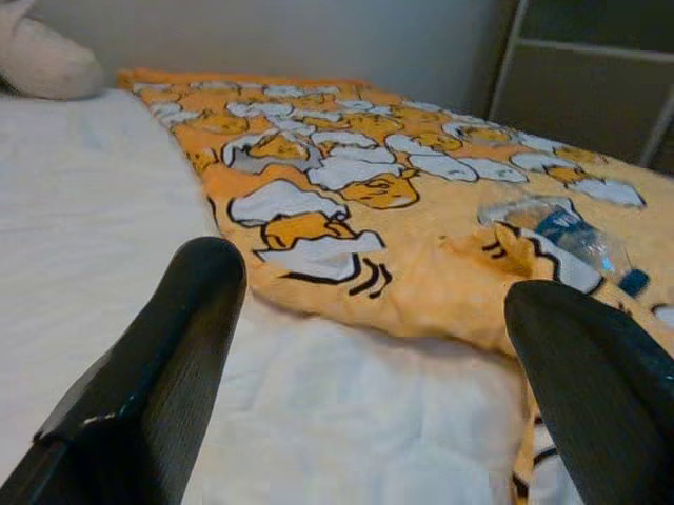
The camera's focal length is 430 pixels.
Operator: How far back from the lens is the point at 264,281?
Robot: Approx. 377 mm.
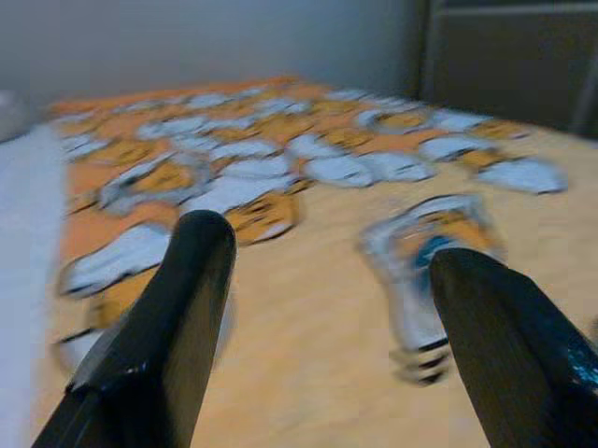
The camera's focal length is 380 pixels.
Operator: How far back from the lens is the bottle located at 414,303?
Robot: Approx. 338 mm.
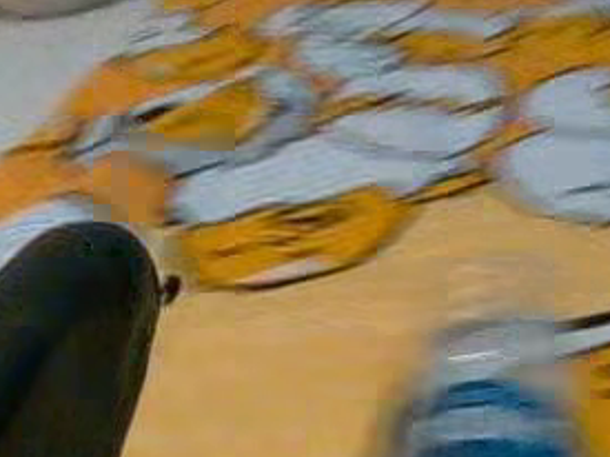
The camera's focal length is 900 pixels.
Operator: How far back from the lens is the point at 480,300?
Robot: Approx. 418 mm.
